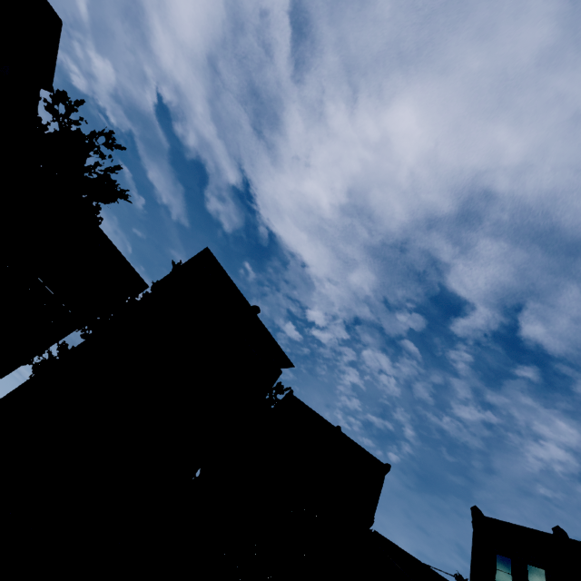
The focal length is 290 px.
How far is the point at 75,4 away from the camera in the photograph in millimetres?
70375

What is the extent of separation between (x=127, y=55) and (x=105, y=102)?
14.0 m

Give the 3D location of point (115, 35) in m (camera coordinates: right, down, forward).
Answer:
(-45.68, -66.56, 75.94)

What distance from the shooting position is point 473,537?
874 inches

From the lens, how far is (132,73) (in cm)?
7944

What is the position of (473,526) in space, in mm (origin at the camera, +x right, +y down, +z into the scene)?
(14237, 18405, 22609)

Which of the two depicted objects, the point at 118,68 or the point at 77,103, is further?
the point at 118,68

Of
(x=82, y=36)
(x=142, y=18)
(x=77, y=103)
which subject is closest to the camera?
(x=77, y=103)

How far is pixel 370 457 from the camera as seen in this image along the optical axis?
24188mm

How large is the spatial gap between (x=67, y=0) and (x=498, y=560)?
121906 mm

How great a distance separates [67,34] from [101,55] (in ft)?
23.4

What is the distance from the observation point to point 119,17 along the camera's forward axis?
75.2 metres

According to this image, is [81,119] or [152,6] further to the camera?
[152,6]

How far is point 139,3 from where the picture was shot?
7612cm

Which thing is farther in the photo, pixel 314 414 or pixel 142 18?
pixel 142 18

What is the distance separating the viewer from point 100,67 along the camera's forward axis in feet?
249

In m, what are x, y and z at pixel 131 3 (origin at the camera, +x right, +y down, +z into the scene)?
(-41.37, -74.61, 75.44)

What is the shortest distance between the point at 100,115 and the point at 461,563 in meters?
154

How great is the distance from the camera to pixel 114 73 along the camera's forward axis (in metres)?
77.6

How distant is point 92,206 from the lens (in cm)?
1195

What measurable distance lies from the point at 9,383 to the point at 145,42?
303ft

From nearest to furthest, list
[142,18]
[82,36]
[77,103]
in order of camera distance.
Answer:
[77,103]
[82,36]
[142,18]

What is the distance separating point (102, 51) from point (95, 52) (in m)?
1.56
